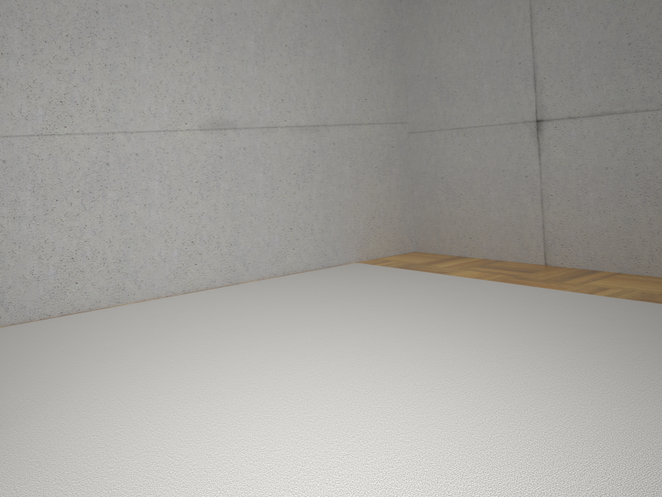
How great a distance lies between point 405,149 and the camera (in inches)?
250

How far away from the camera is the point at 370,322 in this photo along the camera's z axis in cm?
395

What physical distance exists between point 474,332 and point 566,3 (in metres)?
2.70

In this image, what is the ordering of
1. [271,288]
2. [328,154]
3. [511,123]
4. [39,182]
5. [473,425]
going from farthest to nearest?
[328,154] > [511,123] > [271,288] > [39,182] > [473,425]

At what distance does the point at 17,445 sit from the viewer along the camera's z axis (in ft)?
8.15

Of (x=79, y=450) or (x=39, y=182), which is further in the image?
(x=39, y=182)

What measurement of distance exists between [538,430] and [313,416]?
2.53 ft

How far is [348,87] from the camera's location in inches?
233

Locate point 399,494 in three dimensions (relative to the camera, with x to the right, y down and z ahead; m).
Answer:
(0.19, 0.67, 2.01)

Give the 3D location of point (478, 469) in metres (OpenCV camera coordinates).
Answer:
(0.43, 0.63, 2.13)

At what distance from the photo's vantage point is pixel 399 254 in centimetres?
638

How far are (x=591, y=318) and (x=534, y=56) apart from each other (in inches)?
90.3

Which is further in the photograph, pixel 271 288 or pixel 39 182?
pixel 271 288

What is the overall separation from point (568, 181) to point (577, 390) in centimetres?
273

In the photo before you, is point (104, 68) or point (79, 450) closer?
point (79, 450)

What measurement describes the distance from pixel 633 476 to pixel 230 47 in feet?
13.6

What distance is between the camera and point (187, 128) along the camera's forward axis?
5.04 m

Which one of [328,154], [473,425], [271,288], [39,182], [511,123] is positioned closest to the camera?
[473,425]

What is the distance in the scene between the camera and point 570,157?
16.7 ft

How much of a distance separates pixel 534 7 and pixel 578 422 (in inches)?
144

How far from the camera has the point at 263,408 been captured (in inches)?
107

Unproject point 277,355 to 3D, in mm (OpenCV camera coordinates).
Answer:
(-256, 505, 3406)

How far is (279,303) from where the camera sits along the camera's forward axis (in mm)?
4572
